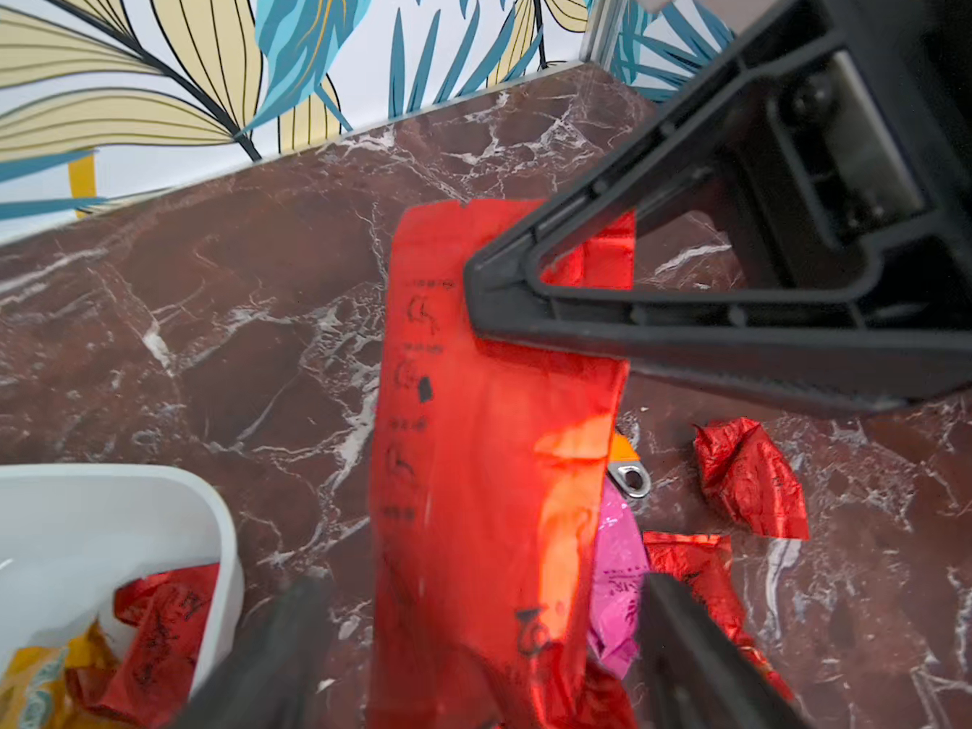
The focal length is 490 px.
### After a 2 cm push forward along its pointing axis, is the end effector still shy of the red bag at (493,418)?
No.

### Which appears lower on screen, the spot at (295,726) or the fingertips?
The spot at (295,726).

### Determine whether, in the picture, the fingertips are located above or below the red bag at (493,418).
Below.

